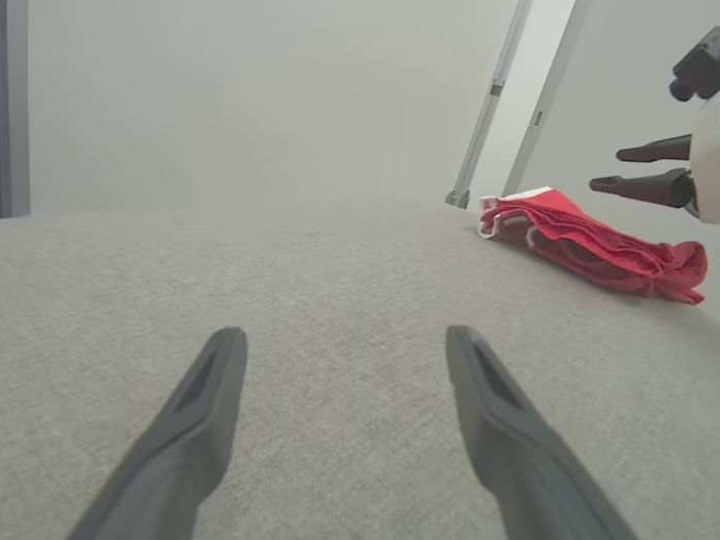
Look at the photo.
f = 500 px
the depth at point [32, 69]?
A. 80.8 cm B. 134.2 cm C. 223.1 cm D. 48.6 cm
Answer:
D.
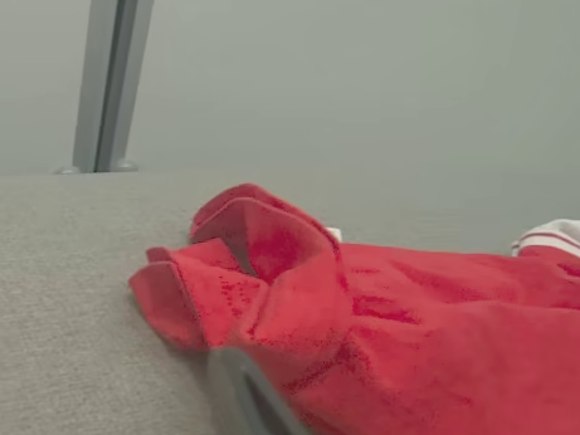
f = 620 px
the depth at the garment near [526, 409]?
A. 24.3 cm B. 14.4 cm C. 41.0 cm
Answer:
A.
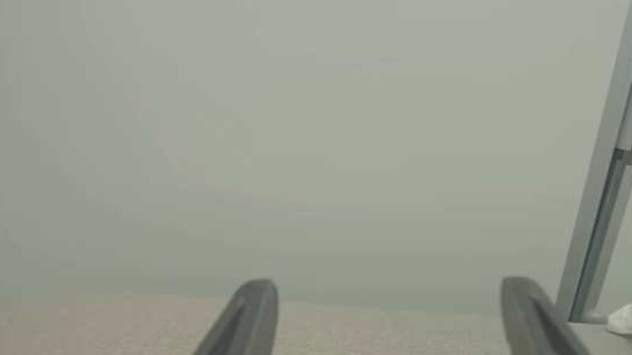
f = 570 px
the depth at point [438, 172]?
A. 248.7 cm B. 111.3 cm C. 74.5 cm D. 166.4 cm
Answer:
C.
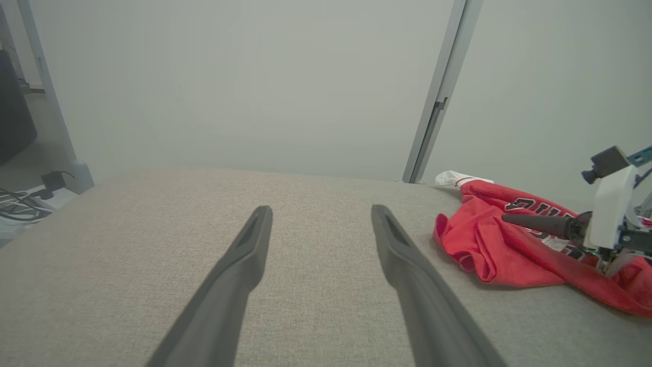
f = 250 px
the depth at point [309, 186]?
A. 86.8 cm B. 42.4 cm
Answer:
B.
